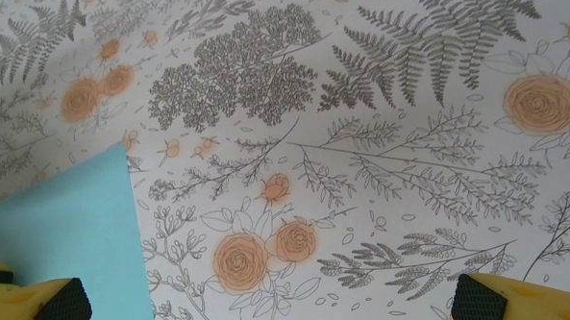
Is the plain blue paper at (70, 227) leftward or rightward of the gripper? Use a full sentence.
Horizontally, the plain blue paper is offset from the gripper to the left.
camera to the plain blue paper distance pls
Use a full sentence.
From the lens, the plain blue paper is about 30.9 centimeters away.
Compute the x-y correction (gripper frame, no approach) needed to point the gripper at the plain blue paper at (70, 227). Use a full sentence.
The in-plane displacement from the gripper axis to the plain blue paper at (70, 227) amounts to 16.2 centimeters to the left and 11.6 centimeters down.
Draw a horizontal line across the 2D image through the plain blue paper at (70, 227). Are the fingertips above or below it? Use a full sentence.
In the 2D image, the fingertips are below the plain blue paper at (70, 227).
